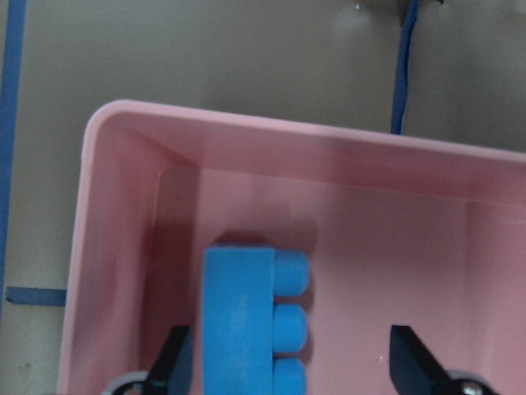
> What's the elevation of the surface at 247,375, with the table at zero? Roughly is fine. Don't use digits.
four centimetres
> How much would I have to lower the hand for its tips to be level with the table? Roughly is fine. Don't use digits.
nine centimetres
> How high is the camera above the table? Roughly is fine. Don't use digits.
twenty-five centimetres
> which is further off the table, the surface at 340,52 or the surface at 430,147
the surface at 430,147
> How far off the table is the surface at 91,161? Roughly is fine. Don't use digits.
ten centimetres
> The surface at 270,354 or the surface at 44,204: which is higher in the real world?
the surface at 270,354
